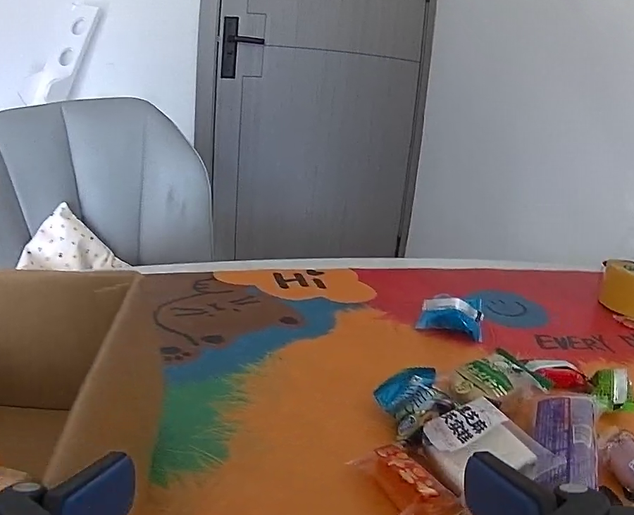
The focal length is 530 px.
1. From this vantage point, how far off is the spot at pixel column 430, row 220?
1: 340.1 centimeters
2: 197.8 centimeters
3: 115.1 centimeters
2: 197.8 centimeters
2. What is the direct line distance between the spot at pixel column 430, row 220 and the spot at pixel column 319, row 288?
1: 152.1 centimeters
2: 252.8 centimeters
3: 91.5 centimeters
1: 152.1 centimeters
3. What is the depth value of the spot at pixel column 492, row 418?
1: 13.9 centimeters
2: 28.2 centimeters
3: 56.9 centimeters
2: 28.2 centimeters
